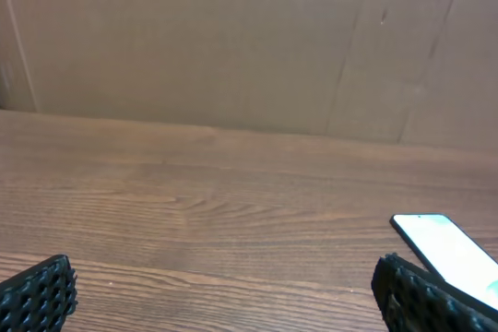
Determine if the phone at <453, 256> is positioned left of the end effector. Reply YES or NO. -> NO.
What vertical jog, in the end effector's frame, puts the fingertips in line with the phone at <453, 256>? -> Down: 6.2 inches.
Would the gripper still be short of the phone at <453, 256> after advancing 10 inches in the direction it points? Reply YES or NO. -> NO.
